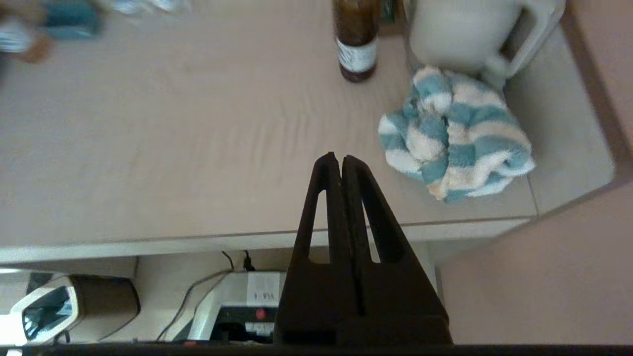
Input: What distance is the spot at pixel (273, 99) from the camera at? In cm, please. Number only.
Output: 58.6
Input: Determine whether the spot at pixel (51, 84) is positioned at a distance of less than 100 centimetres from the camera.
Output: Yes
Input: What's the distance to the spot at pixel (204, 237) from the camera position? In cm, please. Number only.
Output: 51.6
Input: how far apart the spot at pixel (339, 87) and the spot at pixel (32, 112)
In cm, please. Number only.
Output: 63.8
